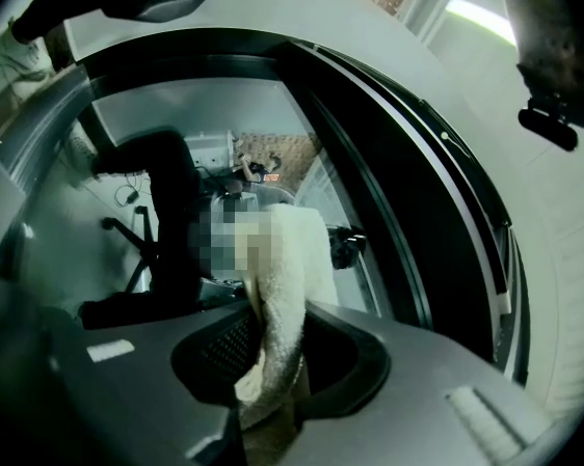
Seen from the camera, the surface at (403, 317) lies at a depth of 20 cm.
Seen from the camera, the surface at (206, 144) lies at a depth of 156 cm.
Seen from the camera, the surface at (219, 105) lies at a depth of 52 cm.
Seen from the camera, the surface at (211, 105) lies at a depth of 50 cm.
Seen from the camera, the surface at (262, 285) lies at a depth of 9 cm.
Seen from the camera, the surface at (224, 124) lies at a depth of 62 cm.
